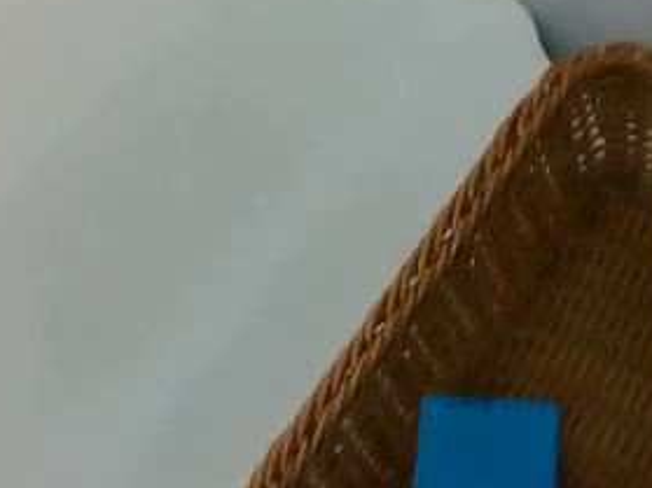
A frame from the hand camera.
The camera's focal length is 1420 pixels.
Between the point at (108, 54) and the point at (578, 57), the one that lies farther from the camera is the point at (108, 54).
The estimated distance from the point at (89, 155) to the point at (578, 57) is 23.4 cm.
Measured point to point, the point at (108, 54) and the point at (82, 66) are 1.4 cm apart.
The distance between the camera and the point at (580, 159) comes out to 60.5 cm.
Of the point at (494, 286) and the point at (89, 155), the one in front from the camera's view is the point at (494, 286).
